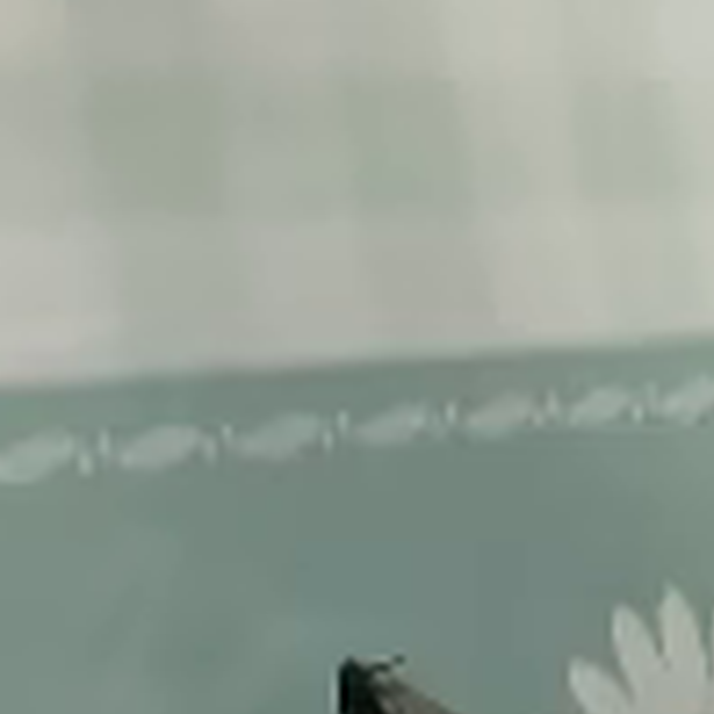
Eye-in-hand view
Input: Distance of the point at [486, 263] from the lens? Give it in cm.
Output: ~50.0 cm
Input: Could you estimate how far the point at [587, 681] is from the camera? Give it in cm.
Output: ~47.9 cm
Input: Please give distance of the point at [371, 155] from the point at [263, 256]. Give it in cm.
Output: ~4.8 cm
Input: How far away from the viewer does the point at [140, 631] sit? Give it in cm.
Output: ~41.7 cm
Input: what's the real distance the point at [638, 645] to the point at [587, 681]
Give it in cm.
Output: ~2.1 cm
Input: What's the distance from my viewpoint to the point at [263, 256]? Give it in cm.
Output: ~46.3 cm
